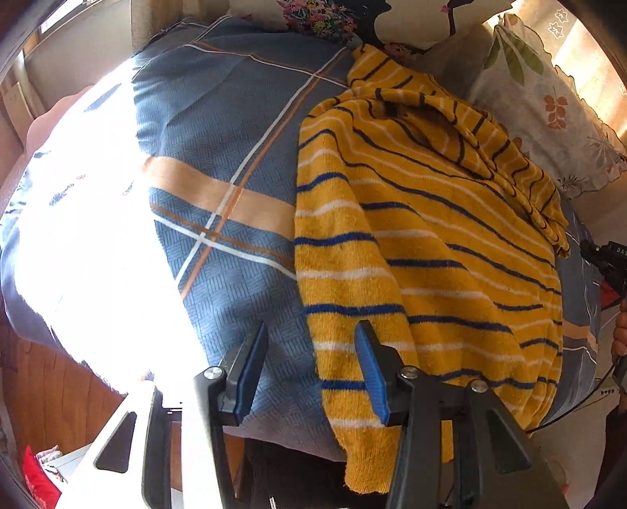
1. Give the depth of the point at (355, 363) relative to the camera.
A) 0.167m
B) 0.110m
B
2. Judging from the image, how far is the point at (492, 255) from the point at (258, 182)?
A) 0.073m
B) 0.124m
C) 0.213m
D) 0.363m
C
3. Next, the distance between the point at (498, 165) and the point at (216, 142).
A) 0.162m
B) 0.326m
B
4. The point at (355, 363) and the point at (131, 220): distance?
A) 0.378m
B) 0.252m
C) 0.168m
C
